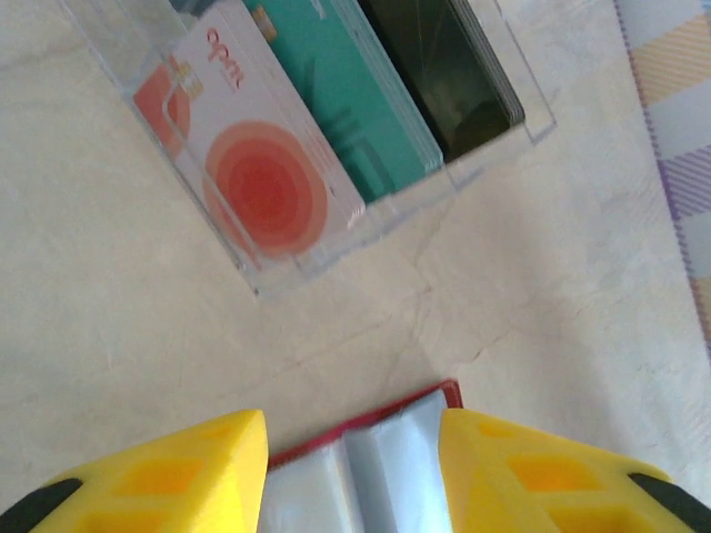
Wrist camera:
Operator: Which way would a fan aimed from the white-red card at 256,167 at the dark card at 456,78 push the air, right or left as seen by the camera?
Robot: right
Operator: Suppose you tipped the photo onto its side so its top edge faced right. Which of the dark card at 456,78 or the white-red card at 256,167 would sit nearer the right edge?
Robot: the dark card
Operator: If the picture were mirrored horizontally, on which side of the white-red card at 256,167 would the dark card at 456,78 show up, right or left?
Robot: left
